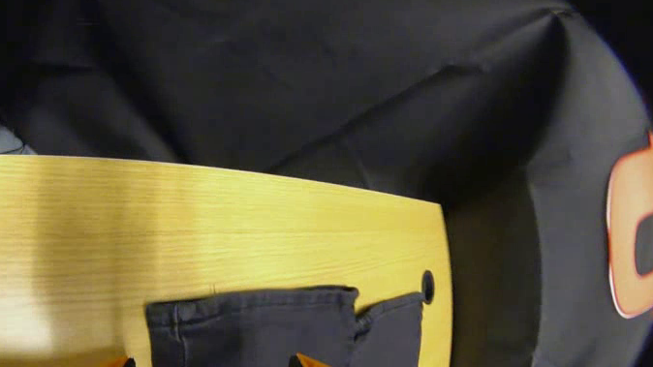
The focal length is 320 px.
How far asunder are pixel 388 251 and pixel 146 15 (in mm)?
574

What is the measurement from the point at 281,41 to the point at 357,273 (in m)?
0.436

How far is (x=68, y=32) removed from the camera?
0.433 meters

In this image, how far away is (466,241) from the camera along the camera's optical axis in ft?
1.768

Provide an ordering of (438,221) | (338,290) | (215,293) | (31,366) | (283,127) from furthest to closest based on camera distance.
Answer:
(283,127), (438,221), (338,290), (215,293), (31,366)

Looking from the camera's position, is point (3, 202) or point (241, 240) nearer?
point (3, 202)

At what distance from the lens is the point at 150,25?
44.0 cm

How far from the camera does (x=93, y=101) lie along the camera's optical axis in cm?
59.4

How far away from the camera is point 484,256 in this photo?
0.503 m

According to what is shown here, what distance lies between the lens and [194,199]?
6.43 inches

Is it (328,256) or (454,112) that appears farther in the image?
(454,112)

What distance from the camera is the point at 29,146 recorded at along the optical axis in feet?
1.790

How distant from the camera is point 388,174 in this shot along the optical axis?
0.676 meters

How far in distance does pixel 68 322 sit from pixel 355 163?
63.8 cm

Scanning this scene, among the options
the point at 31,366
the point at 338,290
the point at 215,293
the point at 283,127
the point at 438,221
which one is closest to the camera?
the point at 31,366

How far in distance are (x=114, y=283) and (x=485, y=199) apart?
0.570 metres

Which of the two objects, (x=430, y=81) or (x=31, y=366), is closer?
(x=31, y=366)

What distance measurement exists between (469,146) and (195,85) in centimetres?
53.4

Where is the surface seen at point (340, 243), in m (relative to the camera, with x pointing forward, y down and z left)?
(0.259, 0.056, -0.013)

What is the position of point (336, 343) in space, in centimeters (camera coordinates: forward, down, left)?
(21.7, 14.0, -1.6)

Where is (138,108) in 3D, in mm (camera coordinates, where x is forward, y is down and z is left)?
(629, -226, 426)

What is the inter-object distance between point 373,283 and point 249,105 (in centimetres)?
45.7

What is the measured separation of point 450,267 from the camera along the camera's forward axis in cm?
50.3
